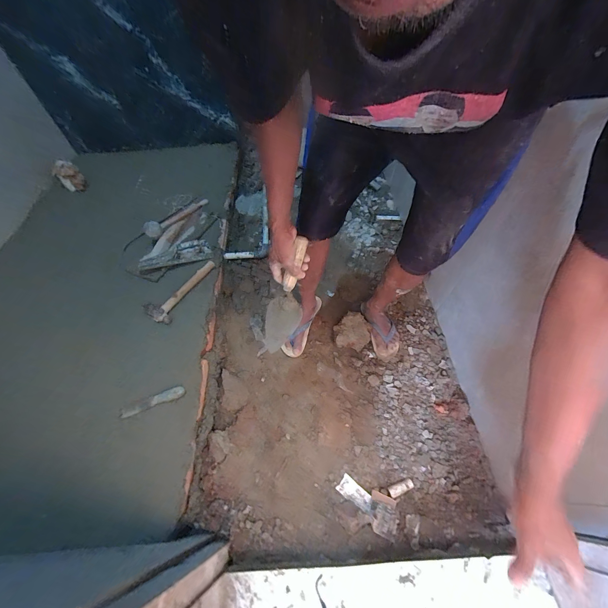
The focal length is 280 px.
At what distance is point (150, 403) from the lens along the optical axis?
0.824 m

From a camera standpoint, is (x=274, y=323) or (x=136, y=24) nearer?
(x=274, y=323)

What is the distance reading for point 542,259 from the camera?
61.5 cm

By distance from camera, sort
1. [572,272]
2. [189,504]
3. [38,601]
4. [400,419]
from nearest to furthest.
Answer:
1. [572,272]
2. [38,601]
3. [189,504]
4. [400,419]

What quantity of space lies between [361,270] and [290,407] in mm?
665

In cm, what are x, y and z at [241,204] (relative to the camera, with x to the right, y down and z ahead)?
(-34.3, -54.4, 151.2)

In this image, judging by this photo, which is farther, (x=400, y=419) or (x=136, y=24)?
(x=136, y=24)

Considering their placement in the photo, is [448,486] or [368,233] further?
[368,233]

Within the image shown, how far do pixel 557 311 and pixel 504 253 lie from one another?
0.489 meters

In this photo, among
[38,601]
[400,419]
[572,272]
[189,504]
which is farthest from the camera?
[400,419]

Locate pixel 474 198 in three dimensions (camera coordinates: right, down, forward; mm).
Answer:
(354, -219, 574)

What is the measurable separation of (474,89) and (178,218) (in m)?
1.252

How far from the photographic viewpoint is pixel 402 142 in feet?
1.839

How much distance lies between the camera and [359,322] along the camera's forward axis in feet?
3.273

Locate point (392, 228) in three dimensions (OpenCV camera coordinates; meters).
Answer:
(0.450, -0.385, 1.415)

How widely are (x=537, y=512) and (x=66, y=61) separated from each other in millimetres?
2265

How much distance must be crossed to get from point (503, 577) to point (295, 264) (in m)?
0.804

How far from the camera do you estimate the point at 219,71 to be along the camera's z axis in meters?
1.513

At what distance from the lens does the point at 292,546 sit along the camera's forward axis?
699 millimetres

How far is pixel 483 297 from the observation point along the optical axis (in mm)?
784

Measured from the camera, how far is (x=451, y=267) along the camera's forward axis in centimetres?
91.5

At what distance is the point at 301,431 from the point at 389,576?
1.225ft

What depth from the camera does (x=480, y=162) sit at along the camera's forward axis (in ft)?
1.765
